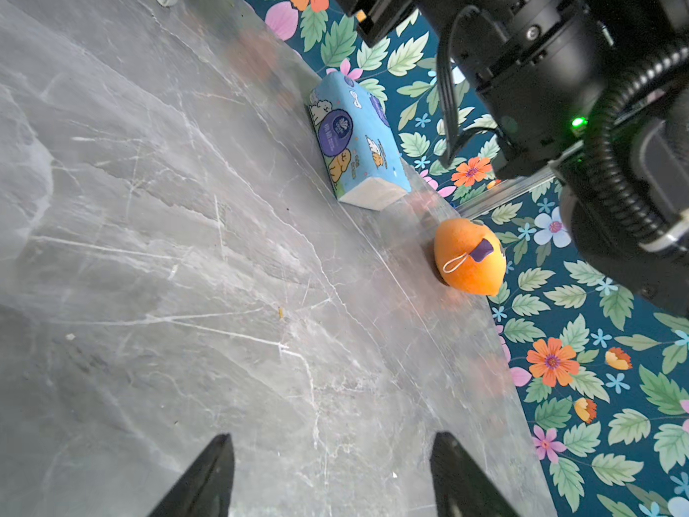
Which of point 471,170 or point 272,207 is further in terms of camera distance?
point 471,170

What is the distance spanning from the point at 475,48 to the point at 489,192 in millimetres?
721

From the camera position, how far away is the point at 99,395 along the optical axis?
0.149m

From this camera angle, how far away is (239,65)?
338 millimetres

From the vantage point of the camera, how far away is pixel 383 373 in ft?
1.067

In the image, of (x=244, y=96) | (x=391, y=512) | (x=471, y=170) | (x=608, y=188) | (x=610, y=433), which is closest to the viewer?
(x=608, y=188)

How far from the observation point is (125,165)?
0.663 feet

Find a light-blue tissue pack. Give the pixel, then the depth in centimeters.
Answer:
(354,141), 36.6 centimeters

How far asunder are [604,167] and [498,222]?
73.3cm

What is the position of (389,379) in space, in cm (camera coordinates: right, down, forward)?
(4.4, 11.2, 32.9)

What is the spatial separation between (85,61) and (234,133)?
0.352 ft

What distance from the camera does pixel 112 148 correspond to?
0.655ft

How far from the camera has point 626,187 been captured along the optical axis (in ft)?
0.460

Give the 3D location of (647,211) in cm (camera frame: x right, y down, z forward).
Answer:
(12.2, -1.8, 13.8)

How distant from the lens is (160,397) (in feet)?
0.551

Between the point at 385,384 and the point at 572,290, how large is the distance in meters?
0.561

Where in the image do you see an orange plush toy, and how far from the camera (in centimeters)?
(466, 260), 48.0 centimeters

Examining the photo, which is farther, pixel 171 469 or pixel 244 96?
pixel 244 96

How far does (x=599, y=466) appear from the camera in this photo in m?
0.588
